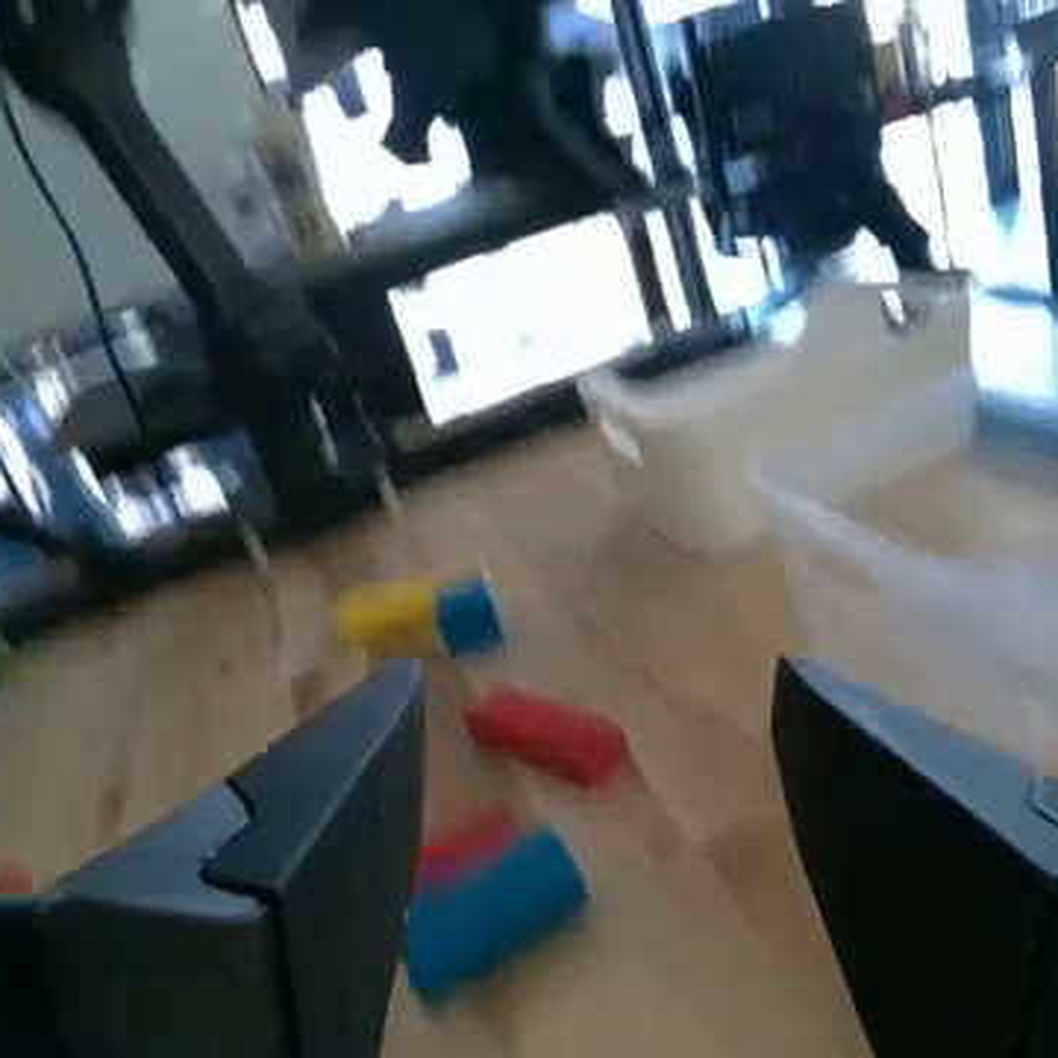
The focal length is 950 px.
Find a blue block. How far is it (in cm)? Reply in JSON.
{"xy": [506, 906], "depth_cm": 29.8}
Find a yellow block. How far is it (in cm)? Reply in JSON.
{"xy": [389, 612], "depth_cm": 53.6}
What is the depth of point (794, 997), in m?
0.264
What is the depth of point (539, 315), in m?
2.794
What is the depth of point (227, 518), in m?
0.756
